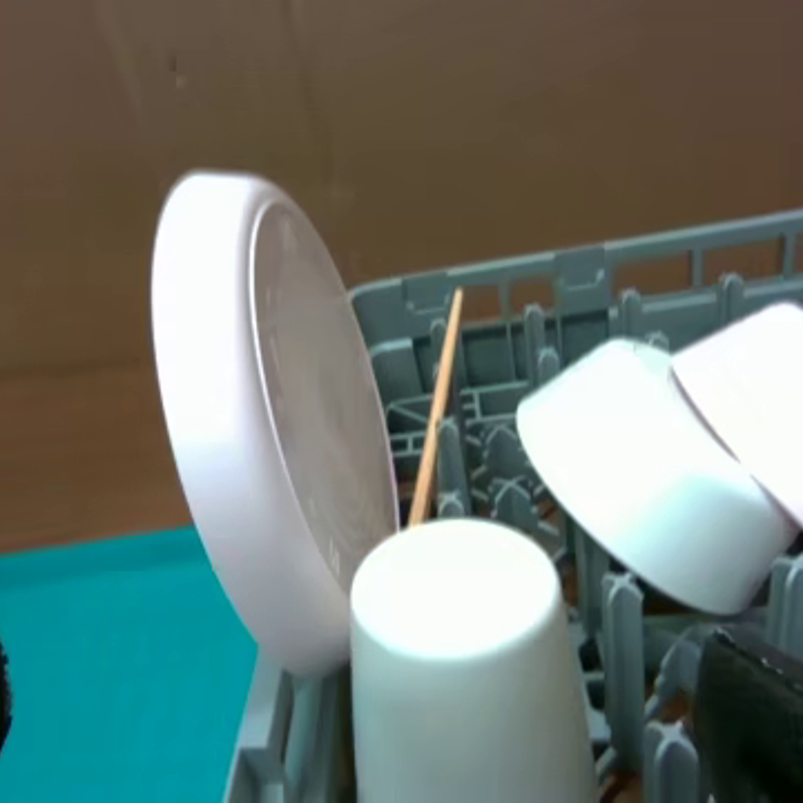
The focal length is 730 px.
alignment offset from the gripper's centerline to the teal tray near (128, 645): 4.5 in left, then 7.9 in down
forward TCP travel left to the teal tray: 8.4 in
